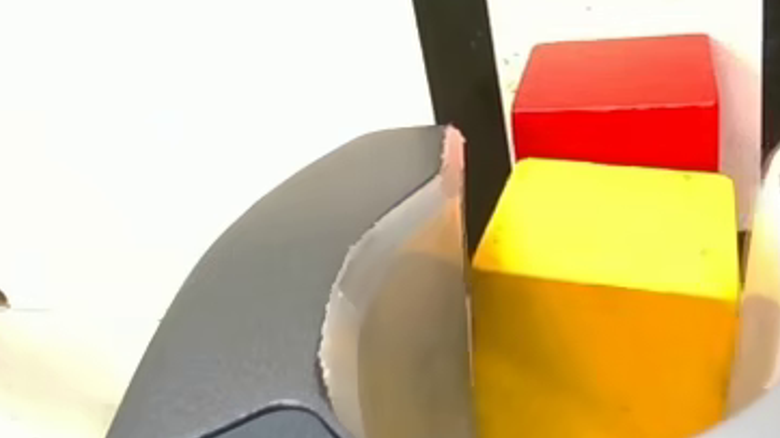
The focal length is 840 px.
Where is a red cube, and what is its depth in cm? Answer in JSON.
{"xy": [628, 100], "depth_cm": 16.4}
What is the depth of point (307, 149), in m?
0.228
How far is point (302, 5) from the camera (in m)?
0.207
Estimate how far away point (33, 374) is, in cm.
29.9
